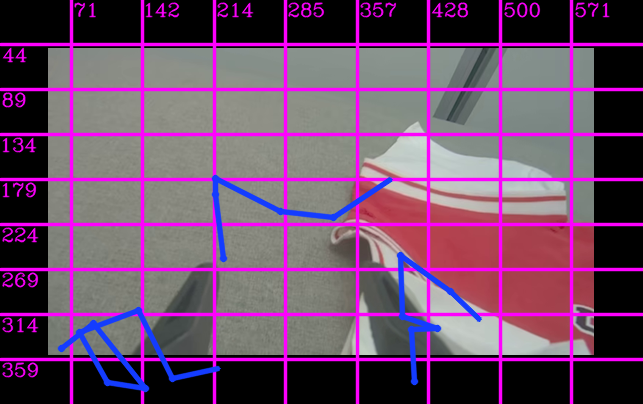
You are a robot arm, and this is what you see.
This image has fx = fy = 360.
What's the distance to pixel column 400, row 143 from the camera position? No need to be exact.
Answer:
0.32 metres
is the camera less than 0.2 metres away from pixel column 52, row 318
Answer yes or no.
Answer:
Yes
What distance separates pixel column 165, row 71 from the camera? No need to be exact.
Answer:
0.38 metres
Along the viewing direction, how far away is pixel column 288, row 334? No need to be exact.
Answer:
0.17 metres
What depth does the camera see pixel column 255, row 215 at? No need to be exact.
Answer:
0.22 metres
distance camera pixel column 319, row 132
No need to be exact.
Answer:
0.33 metres
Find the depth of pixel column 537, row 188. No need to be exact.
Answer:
0.28 metres
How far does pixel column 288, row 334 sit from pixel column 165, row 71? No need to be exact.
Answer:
0.33 metres
